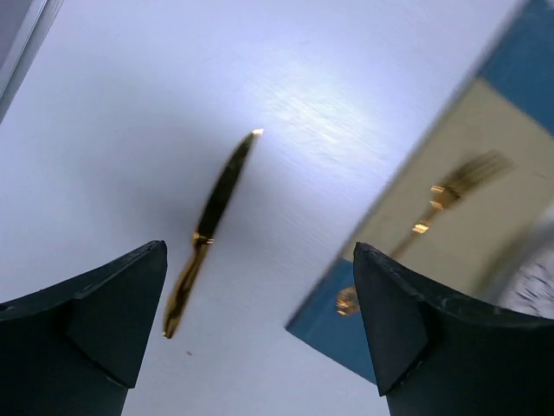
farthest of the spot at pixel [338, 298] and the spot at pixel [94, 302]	The spot at pixel [338, 298]
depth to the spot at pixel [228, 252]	0.319 m
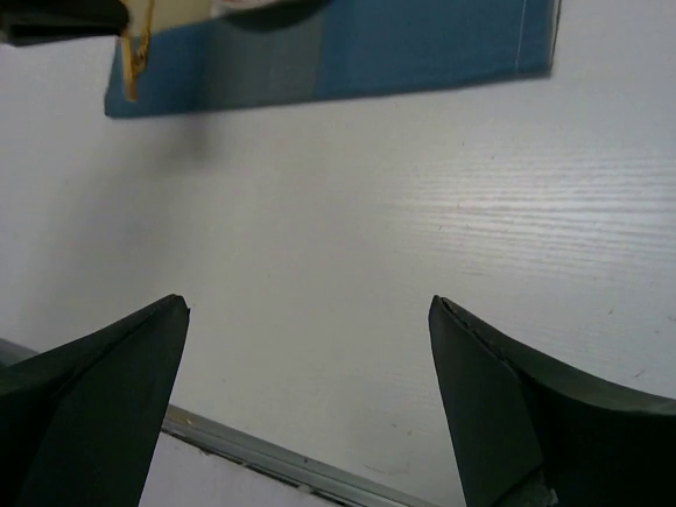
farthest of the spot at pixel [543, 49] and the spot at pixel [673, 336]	The spot at pixel [543, 49]
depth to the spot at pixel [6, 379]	0.078 m
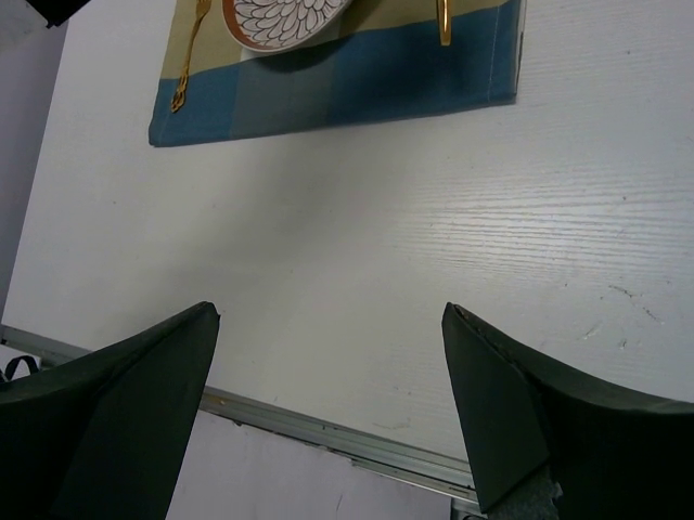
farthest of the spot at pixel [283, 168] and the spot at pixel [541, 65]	The spot at pixel [283, 168]
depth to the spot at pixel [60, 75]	0.742 m
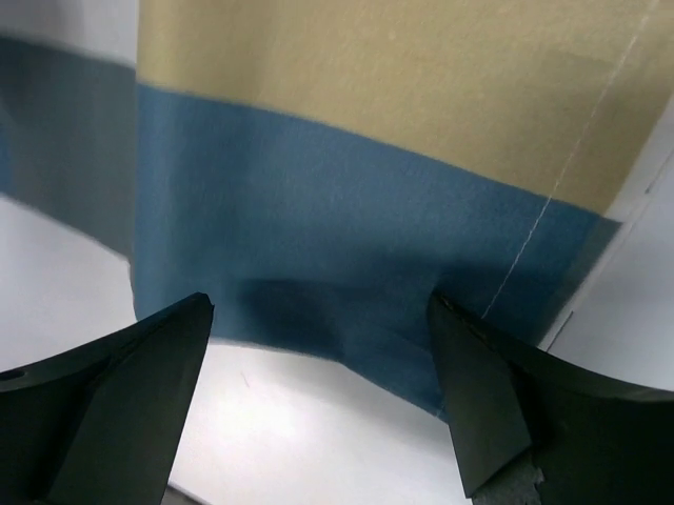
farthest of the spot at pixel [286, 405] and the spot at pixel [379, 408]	The spot at pixel [286, 405]
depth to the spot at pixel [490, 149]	0.119 m
